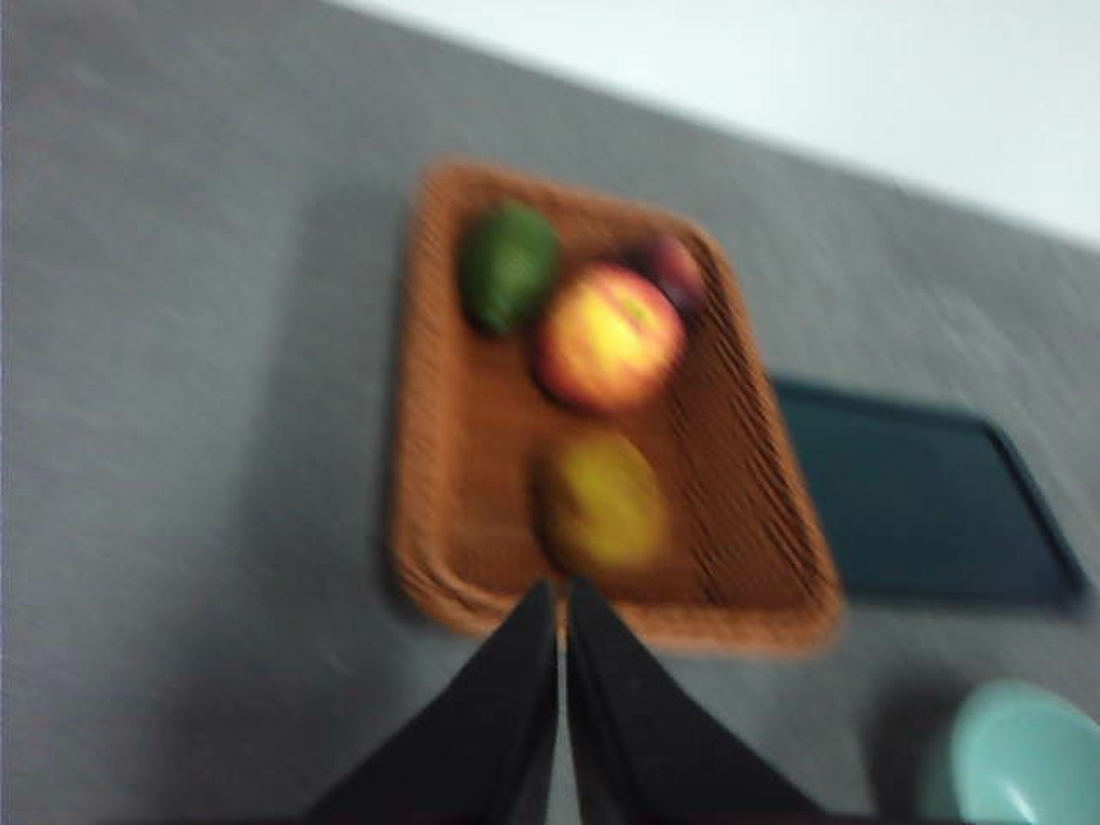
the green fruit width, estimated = 5 cm.
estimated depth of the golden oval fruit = 34 cm.
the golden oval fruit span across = 6 cm.
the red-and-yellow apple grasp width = 7 cm.
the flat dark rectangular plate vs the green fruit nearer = The green fruit.
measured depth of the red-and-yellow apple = 38 cm.
